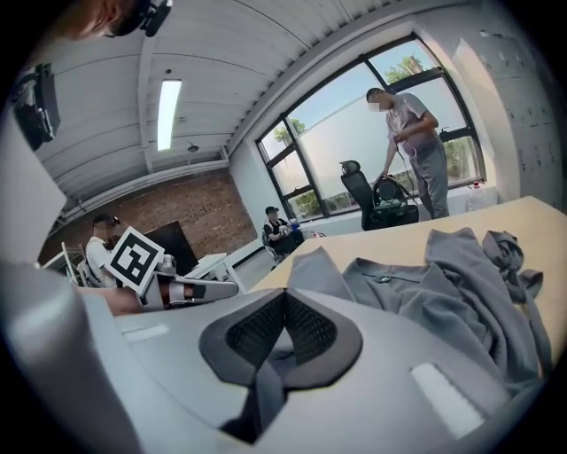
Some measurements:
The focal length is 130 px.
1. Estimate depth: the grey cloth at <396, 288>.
19.8 centimeters
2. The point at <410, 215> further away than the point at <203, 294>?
yes
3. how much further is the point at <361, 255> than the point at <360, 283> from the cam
10.4 centimeters
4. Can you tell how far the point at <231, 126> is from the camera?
220.9 centimeters
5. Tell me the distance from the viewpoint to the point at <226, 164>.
300.2 centimeters
